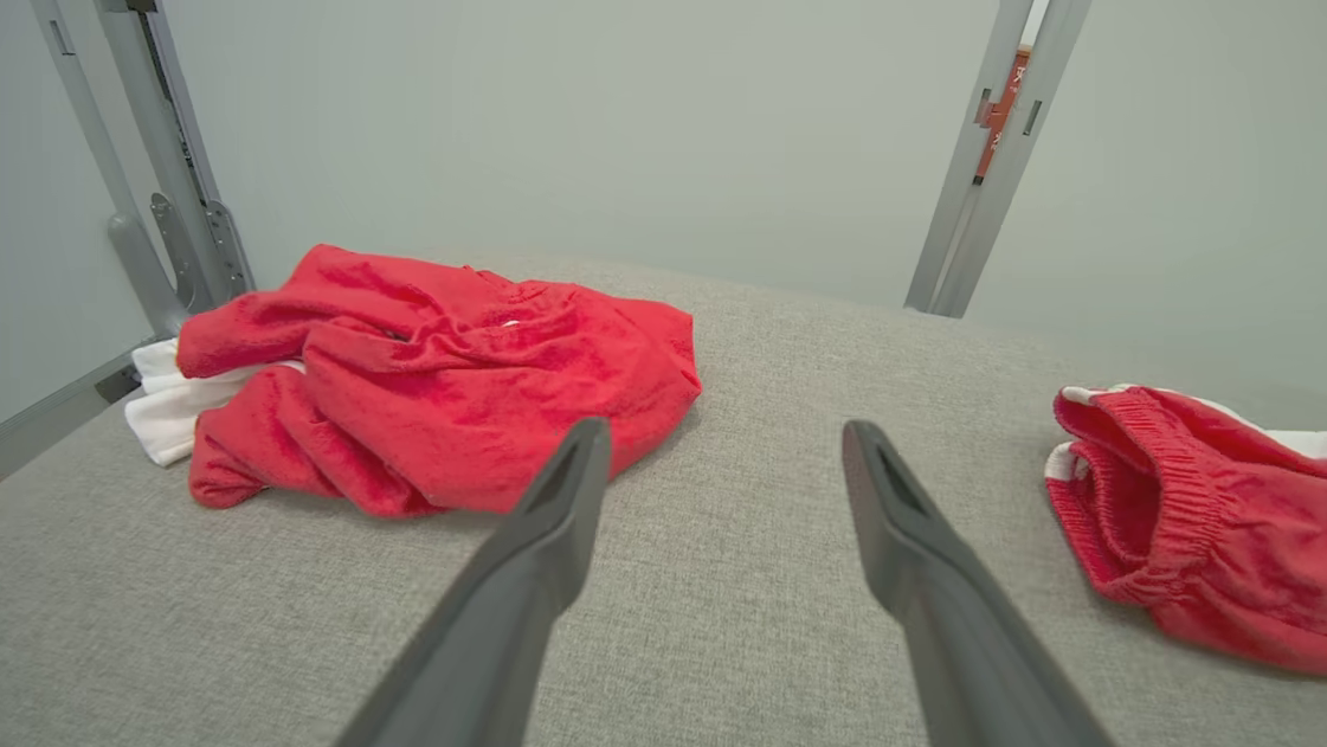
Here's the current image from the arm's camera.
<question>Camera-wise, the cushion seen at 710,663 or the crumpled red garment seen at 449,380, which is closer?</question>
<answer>The cushion.</answer>
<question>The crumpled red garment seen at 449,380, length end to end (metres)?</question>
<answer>0.267 m.</answer>
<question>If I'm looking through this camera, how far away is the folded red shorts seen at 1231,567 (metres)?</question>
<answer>0.194 m.</answer>
